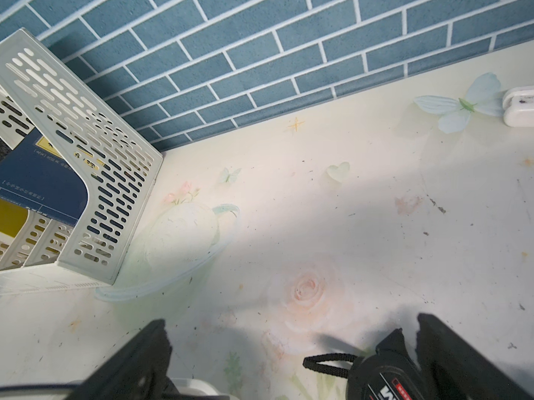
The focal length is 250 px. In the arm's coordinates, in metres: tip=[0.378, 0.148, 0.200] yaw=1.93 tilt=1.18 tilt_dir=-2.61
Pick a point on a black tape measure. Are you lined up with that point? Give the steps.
Black tape measure: pixel (386, 378)
Spot straight below the gripper: (358, 368)
Offset right in the image: about 0.020 m
Offset up in the image: about -0.006 m
Image right, in the arm's axes = (cos(yaw), sin(yaw)) = (cos(1.93), sin(1.93)) = (-0.352, 0.936)
Image up, in the arm's axes = (-sin(yaw), cos(yaw)) = (-0.936, -0.352)
Move = offset right * image right + offset up * image up = 0.020 * (-0.352, 0.936) + (-0.006) * (-0.936, -0.352) = (-0.001, 0.021) m
Target = tip + move = (0.378, 0.148) + (-0.001, 0.021) = (0.377, 0.169) m
Length of the move = sqrt((-0.001)^2 + 0.021^2) = 0.021 m
Lined up (within 0.02 m)? 0.021 >= 0.02, so no
